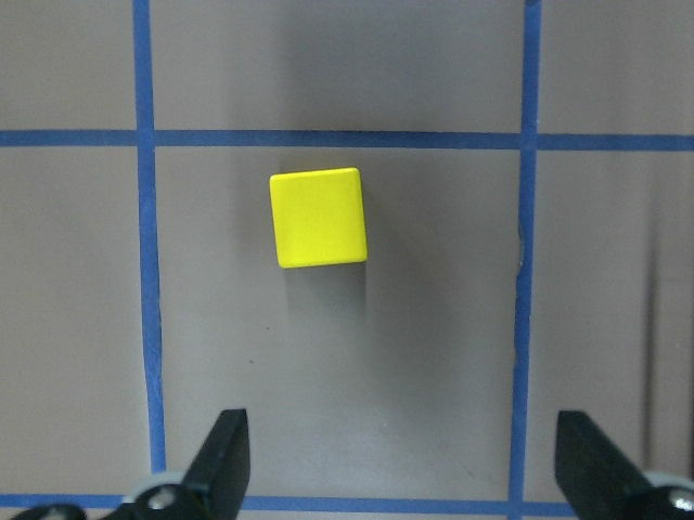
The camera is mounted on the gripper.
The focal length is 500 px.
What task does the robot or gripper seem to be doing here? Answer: It seems to be reaching to pick up the block, or to have just put it down, on a surface marked with tape.
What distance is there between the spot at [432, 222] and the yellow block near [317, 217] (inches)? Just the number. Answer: 3.4
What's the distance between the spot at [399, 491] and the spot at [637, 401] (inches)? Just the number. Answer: 6.5
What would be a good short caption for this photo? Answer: Gripper above a yellow block
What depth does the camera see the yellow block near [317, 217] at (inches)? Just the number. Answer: 10.5
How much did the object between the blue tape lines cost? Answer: I can't tell its price from a photo.
